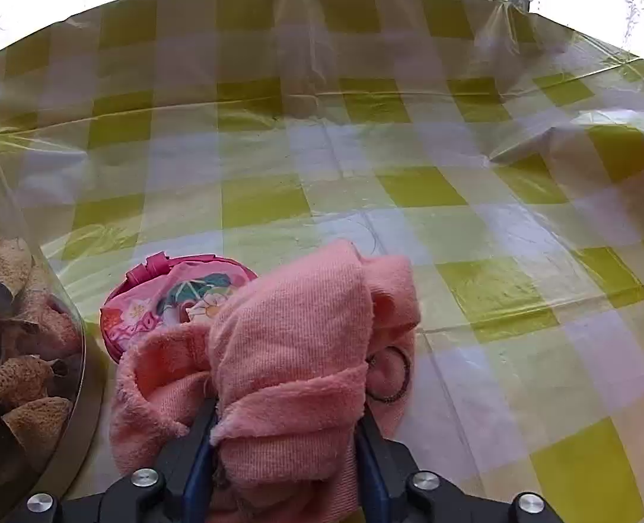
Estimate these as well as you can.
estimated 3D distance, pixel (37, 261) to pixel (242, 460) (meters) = 0.109
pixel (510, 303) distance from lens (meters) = 0.173
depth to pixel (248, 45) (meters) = 0.288
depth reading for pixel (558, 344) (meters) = 0.153
